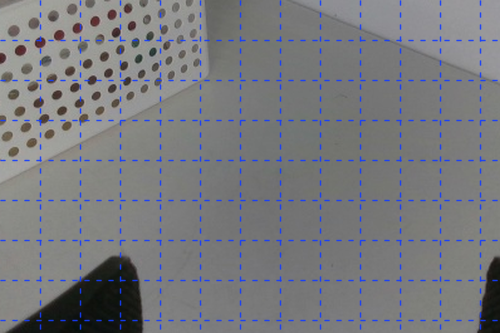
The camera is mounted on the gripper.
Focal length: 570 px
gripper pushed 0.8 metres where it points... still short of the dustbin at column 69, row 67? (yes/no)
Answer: no
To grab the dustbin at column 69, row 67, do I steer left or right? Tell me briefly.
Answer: My answer: left.
